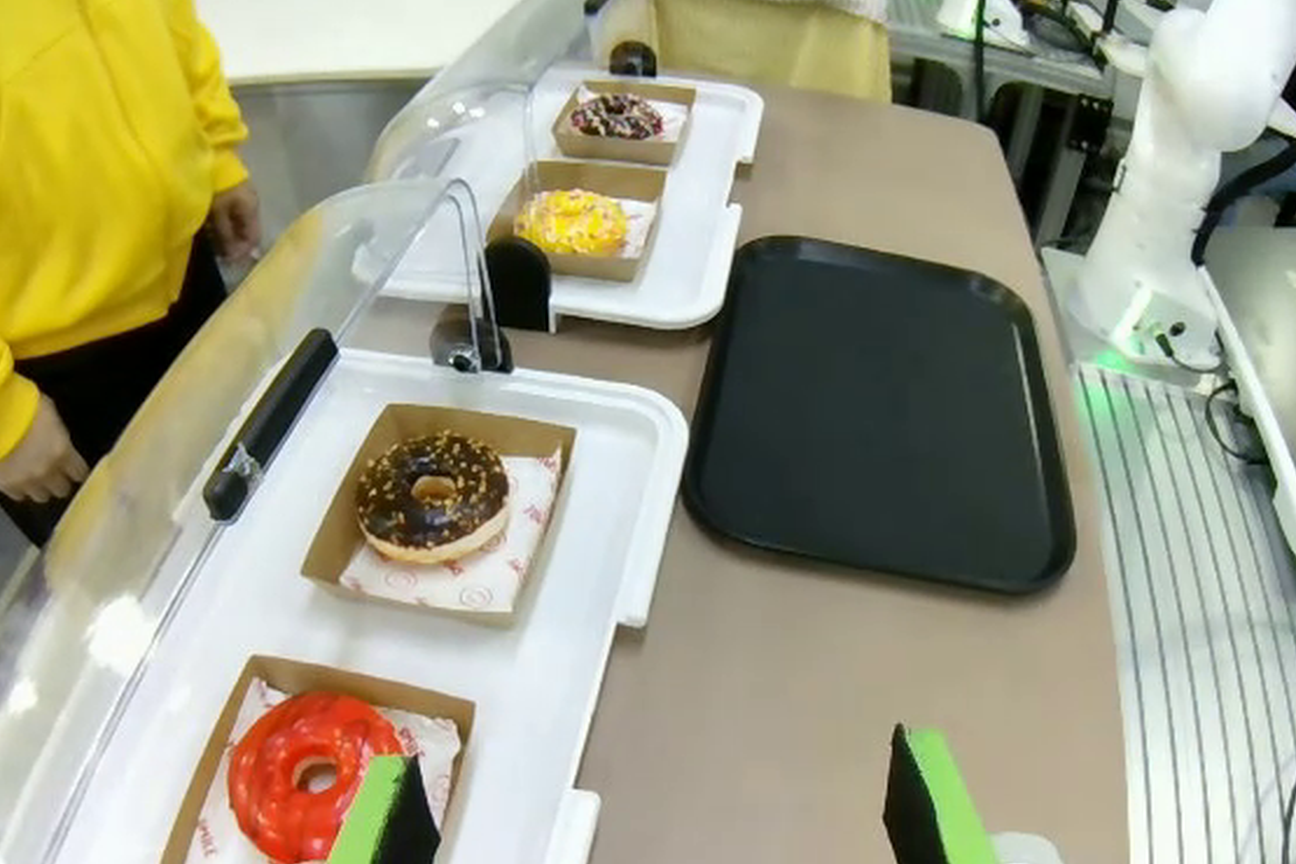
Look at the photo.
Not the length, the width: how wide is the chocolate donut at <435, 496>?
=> 9.4 cm
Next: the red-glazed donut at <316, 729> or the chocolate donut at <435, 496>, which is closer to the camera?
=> the red-glazed donut
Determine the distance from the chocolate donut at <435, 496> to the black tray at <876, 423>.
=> 31.3 cm
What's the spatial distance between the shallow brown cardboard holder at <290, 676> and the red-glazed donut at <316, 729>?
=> 4.7 cm
